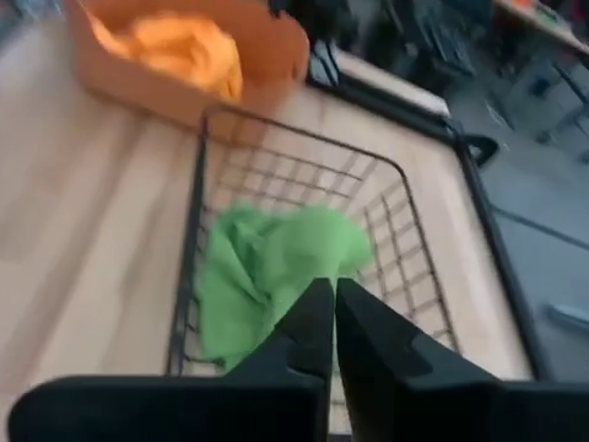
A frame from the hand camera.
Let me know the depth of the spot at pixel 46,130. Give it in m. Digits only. 0.42
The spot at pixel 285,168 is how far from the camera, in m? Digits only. 0.54
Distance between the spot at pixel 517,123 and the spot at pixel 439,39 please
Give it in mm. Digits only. 1519
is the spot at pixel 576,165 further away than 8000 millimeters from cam No
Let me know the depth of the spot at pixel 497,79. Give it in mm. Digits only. 3618
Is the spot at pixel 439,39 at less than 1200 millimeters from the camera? No
